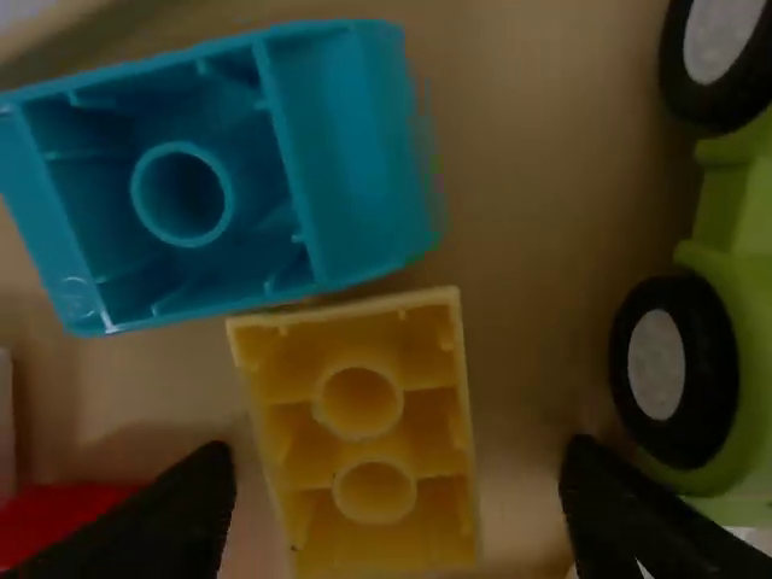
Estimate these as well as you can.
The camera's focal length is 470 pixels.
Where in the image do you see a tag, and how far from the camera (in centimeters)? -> not in view
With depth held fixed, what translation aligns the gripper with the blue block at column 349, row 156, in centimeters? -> 0.7 cm to the left, 6.2 cm up
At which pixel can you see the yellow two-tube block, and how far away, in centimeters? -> column 362, row 440, 7.3 cm
